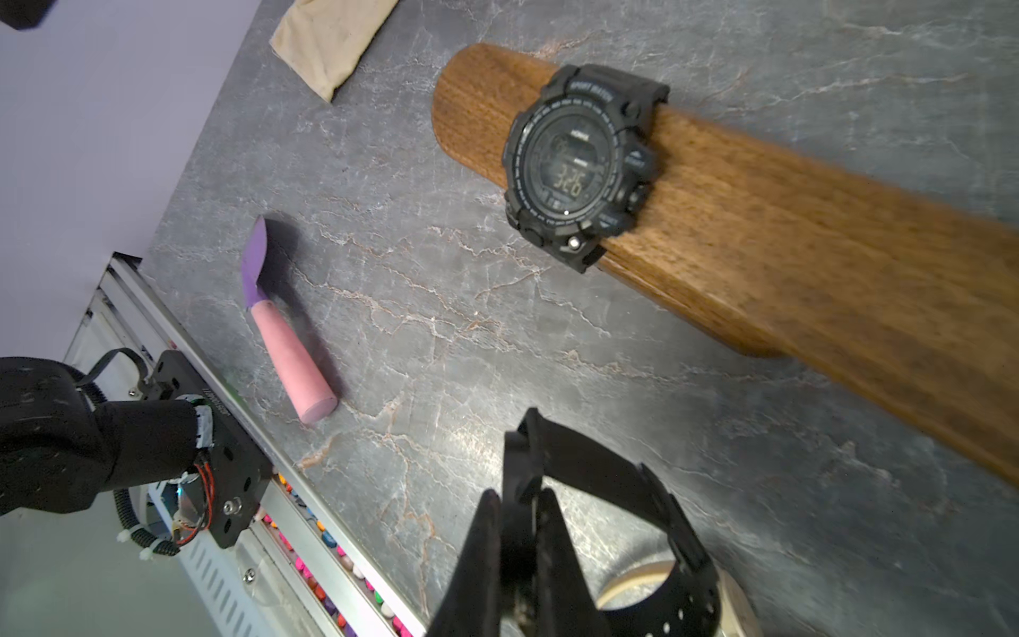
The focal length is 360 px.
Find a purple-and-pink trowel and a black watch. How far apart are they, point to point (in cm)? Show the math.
Purple-and-pink trowel: at (309, 392), depth ≈ 25.2 cm
Black watch: at (578, 157), depth ≈ 11.8 cm
Offset in the image plane ≈ 19.4 cm
Depth offset = 25.2 − 11.8 = 13.4 cm
Total distance = √(offset in the image plane² + depth offset²) = √(19.4² + 13.4²) = 23.6 cm
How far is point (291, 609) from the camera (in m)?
0.253
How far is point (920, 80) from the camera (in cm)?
16.7
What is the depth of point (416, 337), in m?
0.252
